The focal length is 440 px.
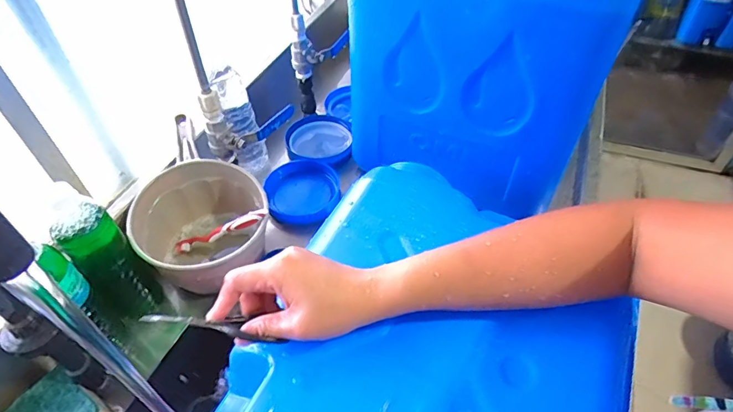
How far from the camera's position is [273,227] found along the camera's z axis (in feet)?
2.366

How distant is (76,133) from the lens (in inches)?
24.80

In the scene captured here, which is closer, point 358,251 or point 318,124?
point 358,251

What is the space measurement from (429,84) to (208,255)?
397mm

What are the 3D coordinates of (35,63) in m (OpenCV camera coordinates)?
(-0.421, -0.181, 0.564)

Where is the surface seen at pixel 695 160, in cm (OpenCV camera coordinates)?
(146.8, -20.4, 197.6)

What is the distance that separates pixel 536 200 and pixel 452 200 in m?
0.191

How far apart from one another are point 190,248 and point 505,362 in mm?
461

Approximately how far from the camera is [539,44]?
18.61 inches

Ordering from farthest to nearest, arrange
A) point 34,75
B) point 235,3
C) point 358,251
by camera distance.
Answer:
point 235,3
point 34,75
point 358,251

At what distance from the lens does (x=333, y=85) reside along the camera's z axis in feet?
3.754

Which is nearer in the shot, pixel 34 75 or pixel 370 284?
pixel 370 284

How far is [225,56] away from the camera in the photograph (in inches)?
31.21

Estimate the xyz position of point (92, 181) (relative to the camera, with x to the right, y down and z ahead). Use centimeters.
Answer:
(-41.1, -3.6, 66.4)

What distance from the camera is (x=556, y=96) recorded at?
20.66 inches

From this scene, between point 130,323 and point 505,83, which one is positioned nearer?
point 505,83

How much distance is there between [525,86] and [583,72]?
6.6cm

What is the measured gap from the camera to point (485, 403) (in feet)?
1.111

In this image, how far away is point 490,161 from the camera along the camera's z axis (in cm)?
58.8

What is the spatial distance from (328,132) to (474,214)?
41.5 centimetres

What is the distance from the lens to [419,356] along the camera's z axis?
36.0 cm

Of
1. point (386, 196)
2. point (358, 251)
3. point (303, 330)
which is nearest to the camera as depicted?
point (303, 330)

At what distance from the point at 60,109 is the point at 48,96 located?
21 mm
